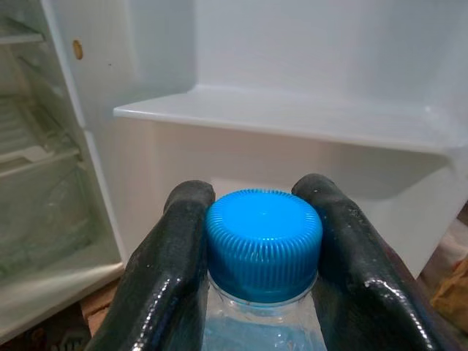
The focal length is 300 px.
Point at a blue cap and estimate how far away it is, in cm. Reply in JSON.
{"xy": [265, 232], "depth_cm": 6.9}
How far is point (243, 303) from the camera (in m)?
0.071
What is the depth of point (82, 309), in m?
0.566
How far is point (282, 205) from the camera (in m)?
0.078
